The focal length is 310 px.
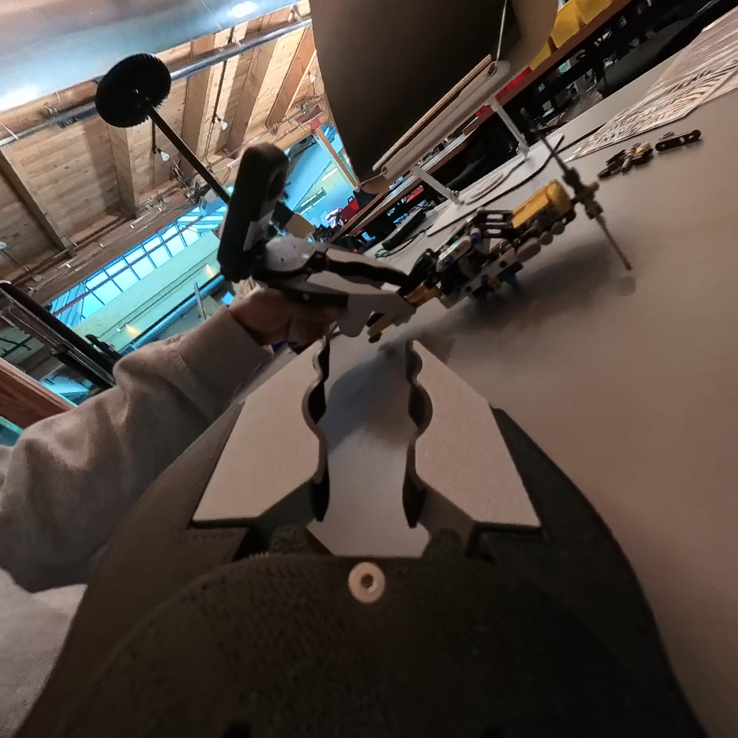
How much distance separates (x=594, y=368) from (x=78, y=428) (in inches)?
16.45

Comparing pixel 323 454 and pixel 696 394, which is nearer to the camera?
pixel 323 454

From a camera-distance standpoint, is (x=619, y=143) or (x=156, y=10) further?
(x=156, y=10)

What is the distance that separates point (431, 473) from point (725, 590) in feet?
0.271

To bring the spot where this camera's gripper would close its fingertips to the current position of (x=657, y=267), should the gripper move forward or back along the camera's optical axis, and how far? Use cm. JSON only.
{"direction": "forward", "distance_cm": 1.9}

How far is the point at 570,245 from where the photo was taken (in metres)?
0.248

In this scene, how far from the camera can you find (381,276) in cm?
30.8

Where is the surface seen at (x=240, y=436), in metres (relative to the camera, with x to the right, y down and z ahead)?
(-0.034, 0.018, 0.082)

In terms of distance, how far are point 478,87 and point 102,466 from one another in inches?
23.81

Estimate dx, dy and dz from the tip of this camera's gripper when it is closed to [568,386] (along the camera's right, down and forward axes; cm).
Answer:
(9.8, 2.3, 0.0)

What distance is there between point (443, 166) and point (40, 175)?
4874 millimetres

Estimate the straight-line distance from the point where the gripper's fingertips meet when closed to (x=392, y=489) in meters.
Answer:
0.089

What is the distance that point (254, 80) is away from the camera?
16.064 ft

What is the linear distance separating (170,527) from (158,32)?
3466 millimetres

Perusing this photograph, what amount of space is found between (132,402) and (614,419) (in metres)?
0.373

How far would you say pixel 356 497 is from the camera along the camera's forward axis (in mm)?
194

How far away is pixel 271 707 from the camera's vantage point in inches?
1.51

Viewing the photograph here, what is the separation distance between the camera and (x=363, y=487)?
0.196m

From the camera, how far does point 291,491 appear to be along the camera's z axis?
2.67 inches

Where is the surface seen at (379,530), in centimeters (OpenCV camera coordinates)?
(0.6, 8.5, 16.3)

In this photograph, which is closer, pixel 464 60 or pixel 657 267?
pixel 657 267

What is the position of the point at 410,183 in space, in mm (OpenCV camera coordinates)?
(260, -1166, 1947)

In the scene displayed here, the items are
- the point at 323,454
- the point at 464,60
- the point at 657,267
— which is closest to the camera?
the point at 323,454

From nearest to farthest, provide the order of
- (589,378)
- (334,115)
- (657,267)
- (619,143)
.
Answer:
(589,378) → (657,267) → (619,143) → (334,115)

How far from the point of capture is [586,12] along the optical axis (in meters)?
1.140

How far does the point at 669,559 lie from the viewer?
0.089 m

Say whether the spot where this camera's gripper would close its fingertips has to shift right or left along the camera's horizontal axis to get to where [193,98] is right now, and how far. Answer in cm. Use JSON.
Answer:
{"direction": "left", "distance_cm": 247.4}
